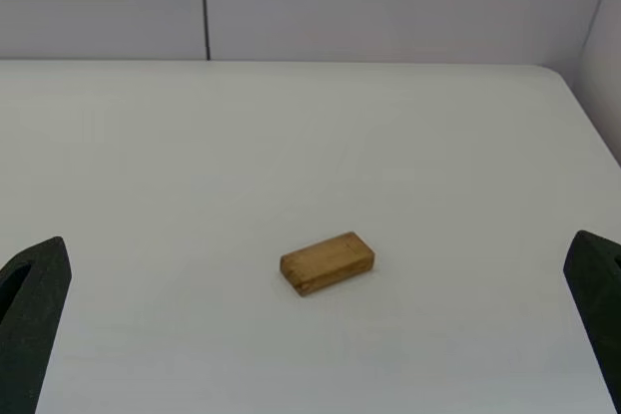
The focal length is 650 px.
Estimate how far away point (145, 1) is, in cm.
67.4
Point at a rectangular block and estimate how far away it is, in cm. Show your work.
Pixel: (331, 259)
Endpoints: (286, 278), (367, 246)
Apparent span = √((367 − 286)² + (278 − 246)²) = 87 px
Actual span ≈ 6.3 cm
Depth = focal length × actual span / apparent span = 650 × 6.3 / 87 = 47.1 cm
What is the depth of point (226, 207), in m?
0.515
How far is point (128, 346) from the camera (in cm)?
40.6
